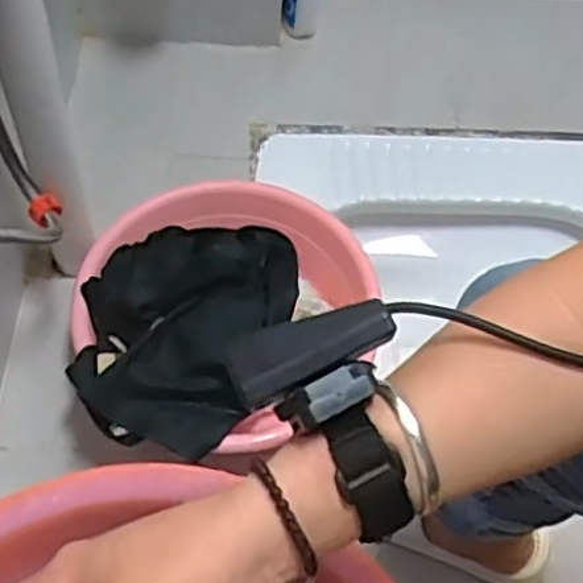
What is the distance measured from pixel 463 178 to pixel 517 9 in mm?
374

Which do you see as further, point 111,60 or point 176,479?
point 111,60

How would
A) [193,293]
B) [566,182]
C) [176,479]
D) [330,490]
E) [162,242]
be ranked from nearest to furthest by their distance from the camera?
[330,490] → [176,479] → [193,293] → [162,242] → [566,182]

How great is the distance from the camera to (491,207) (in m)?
1.036

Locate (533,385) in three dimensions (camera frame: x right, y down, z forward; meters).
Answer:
(0.101, 0.039, 0.344)

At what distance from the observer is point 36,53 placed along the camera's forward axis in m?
0.704

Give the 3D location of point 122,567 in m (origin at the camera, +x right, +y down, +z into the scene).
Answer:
(-0.062, 0.100, 0.310)

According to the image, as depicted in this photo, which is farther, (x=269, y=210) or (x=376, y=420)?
(x=269, y=210)

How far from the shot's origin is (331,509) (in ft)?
1.084

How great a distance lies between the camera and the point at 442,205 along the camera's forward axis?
40.54 inches

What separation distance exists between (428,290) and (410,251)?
73 mm

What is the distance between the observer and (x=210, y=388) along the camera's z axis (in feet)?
2.401

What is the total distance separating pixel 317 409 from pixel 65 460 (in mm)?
555

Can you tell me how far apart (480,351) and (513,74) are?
3.501ft

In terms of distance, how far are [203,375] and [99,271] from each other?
0.182m

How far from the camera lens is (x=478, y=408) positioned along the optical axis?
34.6cm

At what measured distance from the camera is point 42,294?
883 millimetres

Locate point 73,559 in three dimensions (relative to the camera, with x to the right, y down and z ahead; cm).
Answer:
(-8.3, 10.2, 32.4)

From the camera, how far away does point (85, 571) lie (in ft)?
1.040

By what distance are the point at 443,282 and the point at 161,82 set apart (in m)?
0.490

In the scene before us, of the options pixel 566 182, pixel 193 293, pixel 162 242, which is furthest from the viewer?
pixel 566 182

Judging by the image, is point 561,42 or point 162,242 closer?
point 162,242

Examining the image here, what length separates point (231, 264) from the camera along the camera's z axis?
775 millimetres
